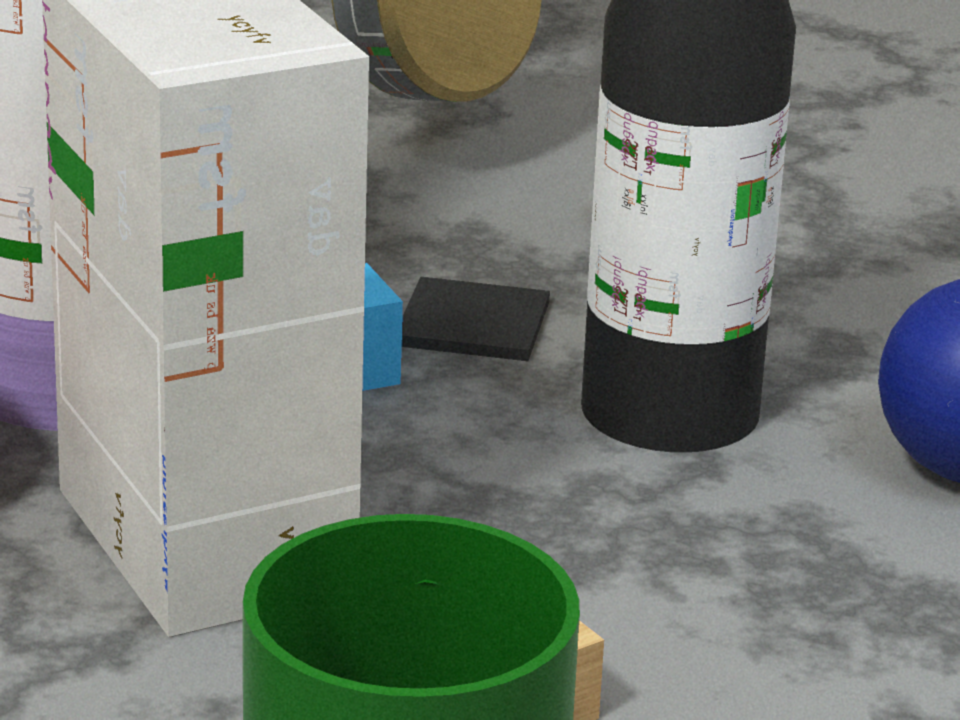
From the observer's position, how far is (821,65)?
4.053 ft

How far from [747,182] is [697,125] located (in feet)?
0.090

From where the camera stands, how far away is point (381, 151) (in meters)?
1.135

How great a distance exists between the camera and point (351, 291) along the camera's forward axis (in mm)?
795

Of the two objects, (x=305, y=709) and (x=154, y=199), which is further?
(x=154, y=199)

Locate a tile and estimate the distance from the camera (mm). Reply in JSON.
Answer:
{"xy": [474, 318], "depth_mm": 997}

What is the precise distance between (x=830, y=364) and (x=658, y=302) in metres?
0.107

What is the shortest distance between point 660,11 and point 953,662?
0.215 meters

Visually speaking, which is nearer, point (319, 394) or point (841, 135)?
point (319, 394)

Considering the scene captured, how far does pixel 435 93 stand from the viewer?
3.519 ft

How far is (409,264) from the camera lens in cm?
104.4

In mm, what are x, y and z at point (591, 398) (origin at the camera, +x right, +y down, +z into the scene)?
(37, 13, 938)

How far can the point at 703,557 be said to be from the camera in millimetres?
869

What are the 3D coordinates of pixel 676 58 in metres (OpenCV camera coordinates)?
(0.060, -0.092, 0.864)

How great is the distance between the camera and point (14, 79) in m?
0.868

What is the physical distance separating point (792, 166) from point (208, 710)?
439 mm

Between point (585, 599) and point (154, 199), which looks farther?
point (585, 599)

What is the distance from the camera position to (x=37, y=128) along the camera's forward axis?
87.5cm
